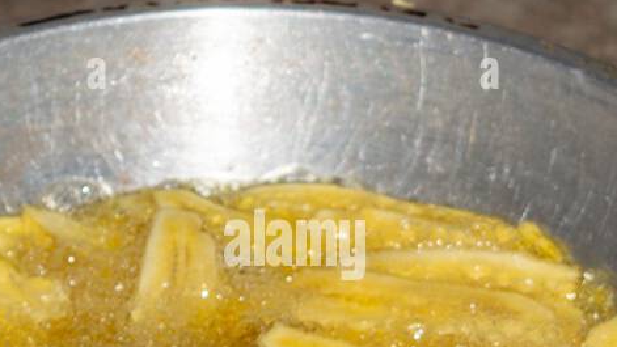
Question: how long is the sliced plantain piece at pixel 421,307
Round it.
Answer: 10 cm

